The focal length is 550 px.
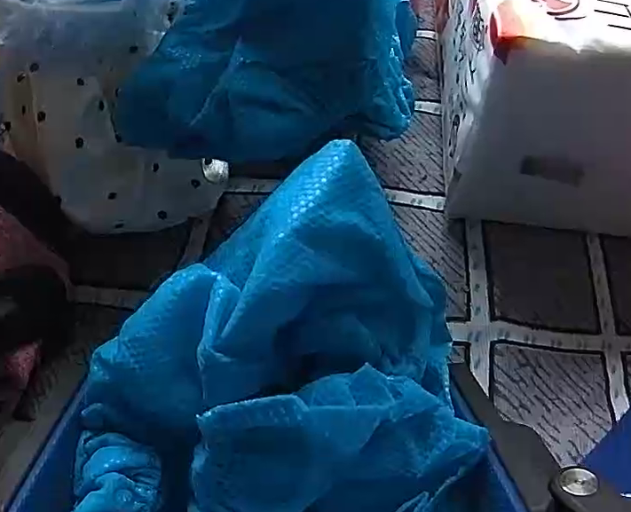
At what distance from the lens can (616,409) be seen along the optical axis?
0.118 m

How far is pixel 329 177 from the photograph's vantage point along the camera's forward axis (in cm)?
8.8

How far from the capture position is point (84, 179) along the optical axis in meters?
0.130

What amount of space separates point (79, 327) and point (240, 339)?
0.073 meters

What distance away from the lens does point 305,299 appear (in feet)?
0.278

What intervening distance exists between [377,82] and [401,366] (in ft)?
0.221

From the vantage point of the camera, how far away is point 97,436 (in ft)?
0.291

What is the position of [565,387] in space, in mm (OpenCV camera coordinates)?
(62, 32, 122)

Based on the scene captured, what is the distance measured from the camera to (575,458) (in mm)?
112

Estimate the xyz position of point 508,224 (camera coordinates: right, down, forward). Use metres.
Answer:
(0.055, -0.008, 0.150)

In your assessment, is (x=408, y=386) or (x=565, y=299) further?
(x=565, y=299)

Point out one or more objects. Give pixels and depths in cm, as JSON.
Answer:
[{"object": "tissue pack", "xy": [573, 48], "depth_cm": 10.3}, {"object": "crumpled blue shoe cover", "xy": [289, 403], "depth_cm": 7.8}, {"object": "white polka-dot cloth", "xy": [94, 154], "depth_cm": 12.8}]

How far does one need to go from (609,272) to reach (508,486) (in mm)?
88

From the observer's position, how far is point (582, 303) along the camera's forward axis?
0.445 ft

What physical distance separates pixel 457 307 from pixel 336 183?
63mm

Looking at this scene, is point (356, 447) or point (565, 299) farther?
point (565, 299)

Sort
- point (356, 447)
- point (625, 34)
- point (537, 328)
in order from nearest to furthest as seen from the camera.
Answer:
point (356, 447) → point (625, 34) → point (537, 328)

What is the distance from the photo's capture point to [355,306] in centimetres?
8.9
